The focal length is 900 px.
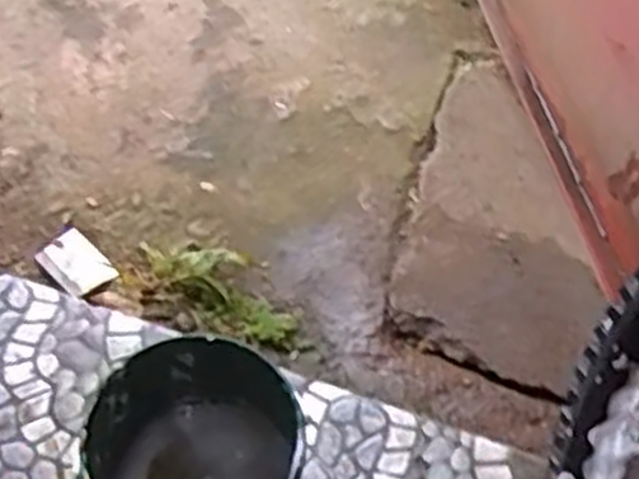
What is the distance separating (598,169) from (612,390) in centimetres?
40.3

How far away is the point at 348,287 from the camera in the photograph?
105.1 cm

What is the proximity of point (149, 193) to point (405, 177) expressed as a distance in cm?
32.1

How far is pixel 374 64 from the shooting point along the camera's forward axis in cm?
124.6

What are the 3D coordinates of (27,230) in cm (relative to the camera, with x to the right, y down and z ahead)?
(-35.0, -1.1, 108.8)

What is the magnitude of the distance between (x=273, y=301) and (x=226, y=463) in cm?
24.5

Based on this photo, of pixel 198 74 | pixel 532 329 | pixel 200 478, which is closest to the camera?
pixel 200 478

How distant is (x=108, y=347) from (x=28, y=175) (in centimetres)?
29.2

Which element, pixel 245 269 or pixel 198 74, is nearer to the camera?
pixel 245 269

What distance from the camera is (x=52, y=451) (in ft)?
2.957

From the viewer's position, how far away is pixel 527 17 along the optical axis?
1125 mm

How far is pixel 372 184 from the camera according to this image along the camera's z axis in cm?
112.9

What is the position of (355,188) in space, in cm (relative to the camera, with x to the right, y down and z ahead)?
(4.5, -6.4, 112.6)

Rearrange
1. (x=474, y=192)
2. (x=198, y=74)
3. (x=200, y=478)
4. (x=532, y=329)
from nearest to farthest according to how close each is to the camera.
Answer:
(x=200, y=478)
(x=532, y=329)
(x=474, y=192)
(x=198, y=74)

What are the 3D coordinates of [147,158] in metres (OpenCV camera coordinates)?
(-0.217, -0.103, 1.146)

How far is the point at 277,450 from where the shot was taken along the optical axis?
2.771 feet

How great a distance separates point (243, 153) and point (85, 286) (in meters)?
0.268

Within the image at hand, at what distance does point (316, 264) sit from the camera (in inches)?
42.13

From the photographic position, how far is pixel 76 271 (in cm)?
103.3

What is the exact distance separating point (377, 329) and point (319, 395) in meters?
0.124

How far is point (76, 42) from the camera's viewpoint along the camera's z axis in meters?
1.251

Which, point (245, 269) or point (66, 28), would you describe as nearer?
point (245, 269)
